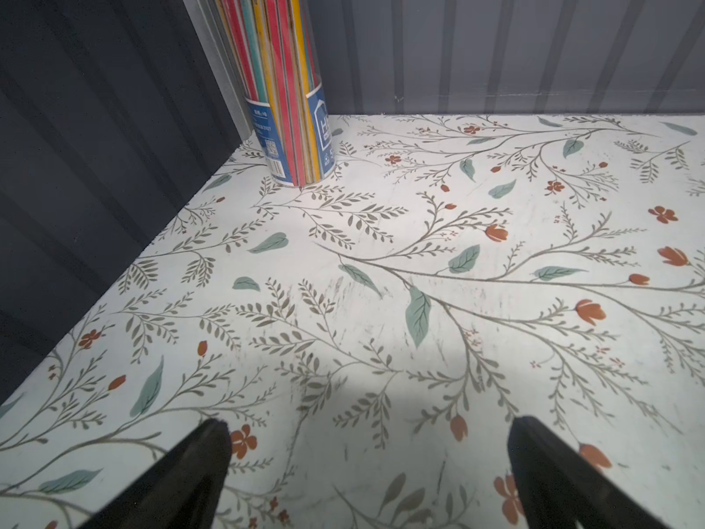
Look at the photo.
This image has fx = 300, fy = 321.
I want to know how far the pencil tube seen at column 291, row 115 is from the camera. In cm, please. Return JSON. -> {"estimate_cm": 24.1}
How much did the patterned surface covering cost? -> Can't tell from the photo.
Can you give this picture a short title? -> Floral Surface in a Grey Corner
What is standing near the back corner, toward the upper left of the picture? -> It's an upright, colorful striped cylinder with a blue and white label around its lower part.
